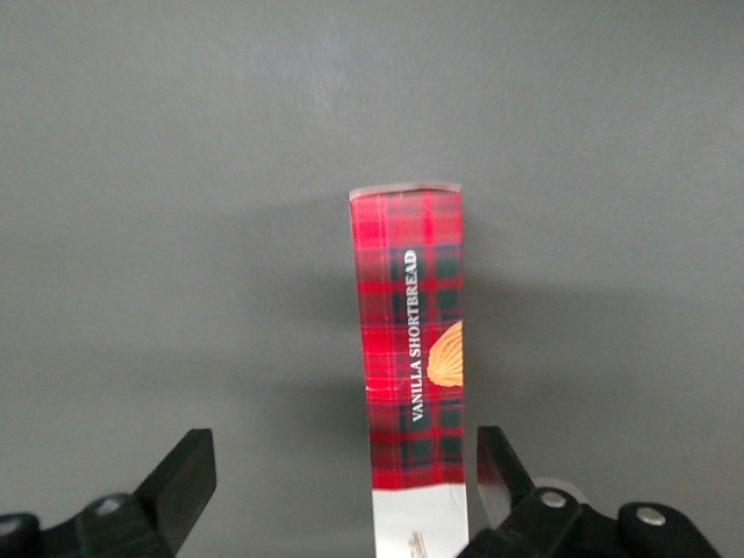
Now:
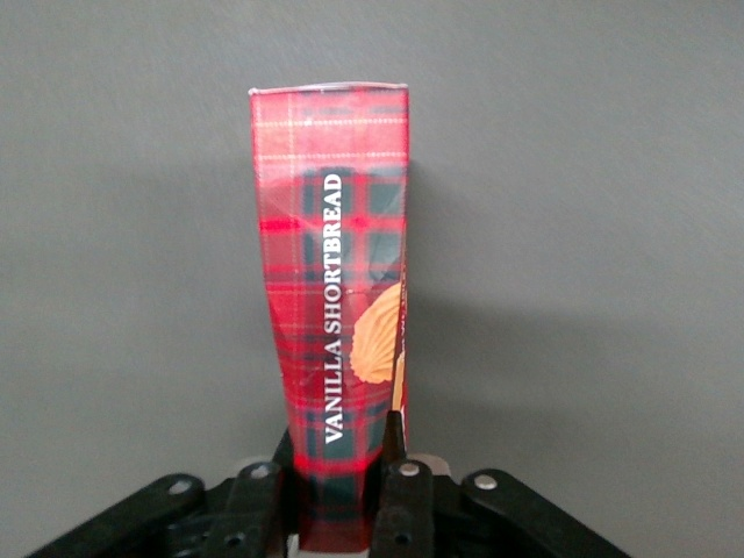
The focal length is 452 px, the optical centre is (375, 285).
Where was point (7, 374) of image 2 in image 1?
[136, 409]
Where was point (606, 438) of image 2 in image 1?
[639, 451]
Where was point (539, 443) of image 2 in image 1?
[581, 455]
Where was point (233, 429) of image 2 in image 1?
[320, 449]
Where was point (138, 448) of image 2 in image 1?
[242, 466]
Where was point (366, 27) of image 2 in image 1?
[427, 114]
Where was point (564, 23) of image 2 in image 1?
[598, 102]
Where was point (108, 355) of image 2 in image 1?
[216, 391]
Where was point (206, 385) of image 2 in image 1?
[297, 414]
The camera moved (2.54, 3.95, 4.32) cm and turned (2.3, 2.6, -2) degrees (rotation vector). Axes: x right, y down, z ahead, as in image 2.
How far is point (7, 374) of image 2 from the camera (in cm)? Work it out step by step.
Match in image 1: (136, 409)
Lens distortion: small
Corrected for the turn = (136, 409) rotated by (-2.3, -2.6, 2) degrees = (101, 423)
Shift in x = 101 - 7 = 94 px
Pixels from centre = 101 - 375 = -274 px
Depth = (focal length * move right - pixels from centre * move ahead) / shift = (452 * 2.54 - (-274) * 4.32) / 94 = (1148.08 - (-1183.68)) / 94 = 2331.76 / 94 = 24.8 cm
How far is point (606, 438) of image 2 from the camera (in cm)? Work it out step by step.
Match in image 1: (639, 451)
Lens distortion: small
Corrected for the turn = (639, 451) rotated by (-2.3, -2.6, 2) degrees = (610, 476)
Shift in y = 476 - 438 = 38 px
Pixels from centre = 476 - 285 = 191 px
Depth = (focal length * move down - pixels from centre * move ahead) / shift = (452 * 3.95 - 191 * 4.32) / 38 = (1785.4 - 825.12) / 38 = 960.28 / 38 = 25.3 cm
